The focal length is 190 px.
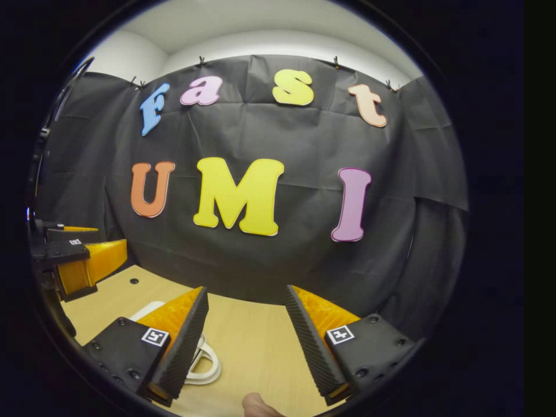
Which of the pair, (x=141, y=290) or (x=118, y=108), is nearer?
(x=141, y=290)

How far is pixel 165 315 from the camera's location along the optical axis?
82 millimetres

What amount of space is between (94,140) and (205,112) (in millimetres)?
775

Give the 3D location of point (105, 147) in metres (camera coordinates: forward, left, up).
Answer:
(0.780, 1.066, 0.497)

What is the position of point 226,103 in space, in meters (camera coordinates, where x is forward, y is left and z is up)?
(0.714, 0.202, 0.541)

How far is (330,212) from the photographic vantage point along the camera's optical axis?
688 mm

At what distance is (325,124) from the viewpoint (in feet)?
2.294

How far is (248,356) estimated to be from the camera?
421 mm

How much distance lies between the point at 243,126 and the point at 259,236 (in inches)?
19.91

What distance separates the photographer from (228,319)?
2.004ft

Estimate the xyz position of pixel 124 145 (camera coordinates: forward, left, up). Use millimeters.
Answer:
(826, 907, 487)

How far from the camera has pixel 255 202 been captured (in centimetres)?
69.6

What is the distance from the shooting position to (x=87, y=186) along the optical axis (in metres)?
0.694

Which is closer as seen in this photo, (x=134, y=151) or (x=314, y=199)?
(x=314, y=199)

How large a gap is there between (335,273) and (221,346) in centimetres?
54.8

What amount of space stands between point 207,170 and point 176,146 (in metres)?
0.244

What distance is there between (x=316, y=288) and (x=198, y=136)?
907mm

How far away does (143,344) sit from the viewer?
46mm

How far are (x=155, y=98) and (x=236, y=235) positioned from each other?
1039 mm

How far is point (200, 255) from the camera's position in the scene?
2.436ft
